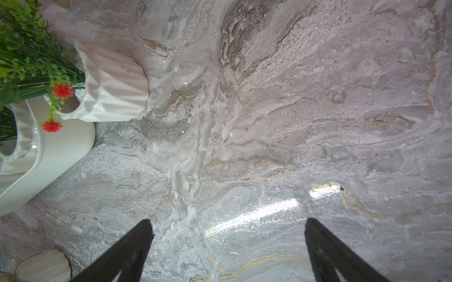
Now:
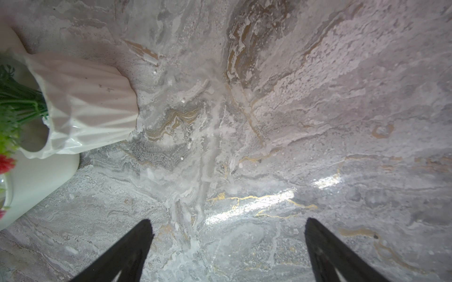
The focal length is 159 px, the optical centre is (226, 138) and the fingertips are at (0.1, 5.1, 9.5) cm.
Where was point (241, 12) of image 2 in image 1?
[231, 14]
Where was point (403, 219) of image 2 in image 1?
[361, 171]
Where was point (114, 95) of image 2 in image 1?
[131, 76]
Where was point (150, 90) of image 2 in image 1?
[160, 75]
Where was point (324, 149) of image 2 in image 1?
[296, 115]
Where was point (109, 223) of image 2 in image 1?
[115, 197]
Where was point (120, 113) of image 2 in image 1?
[135, 91]
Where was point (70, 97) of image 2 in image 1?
[100, 70]
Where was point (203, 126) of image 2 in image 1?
[201, 103]
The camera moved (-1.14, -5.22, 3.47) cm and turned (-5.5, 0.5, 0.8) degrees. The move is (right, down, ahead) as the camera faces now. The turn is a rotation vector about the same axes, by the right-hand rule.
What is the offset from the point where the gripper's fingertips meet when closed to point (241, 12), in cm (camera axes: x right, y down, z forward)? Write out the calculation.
In image 1: (231, 14)
Lens distortion: small, but non-square pixels can throw off triangulation
Depth: about 14.3 cm
Right of the camera: about 1.4 cm
Down from the camera: about -10.6 cm
From the fingertips = (right, down, depth) - fingertips = (1.4, -10.6, 14.3) - (0.1, 5.1, 9.5) = (1.3, -15.7, 4.8) cm
Between the fingers? no
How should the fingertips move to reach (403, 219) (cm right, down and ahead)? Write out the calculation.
In image 1: (361, 171)
Lens distortion: small
With the camera's turn undone = (361, 171) rotated by (5.5, -0.5, -0.8) degrees = (357, 153)
Shift in y = 153 - 219 = -66 px
Pixels from centre = 153 - 138 = 15 px
Depth = (focal length * move down - pixels from centre * move ahead) / shift = (159 * (-5.22) - 15 * 3.47) / (-66) = (-829.98 - 52.05) / (-66) = -882.03 / (-66) = 13.4 cm
Right of the camera: about 15.0 cm
Down from the camera: about 6.5 cm
From the fingertips = (right, down, depth) - fingertips = (15.0, 6.5, 13.4) - (0.1, 5.1, 9.5) = (14.9, 1.4, 3.9) cm
Between the fingers? no
